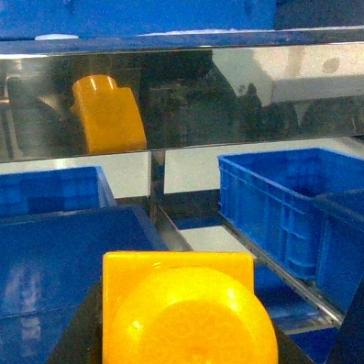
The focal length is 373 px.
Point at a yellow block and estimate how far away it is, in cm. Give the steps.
Pixel: (187, 349)
Edge pixels: (103, 339), (275, 339)
Apparent size = 275 - 103 = 172 px
Actual size: about 3.0 cm
Depth = focal length * actual size / apparent size = 373 * 3.0 / 172 = 6.5 cm
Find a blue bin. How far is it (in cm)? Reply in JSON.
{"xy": [2, 289], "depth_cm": 58.7}
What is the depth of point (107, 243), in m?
0.590
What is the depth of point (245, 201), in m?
0.887
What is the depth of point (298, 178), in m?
1.063
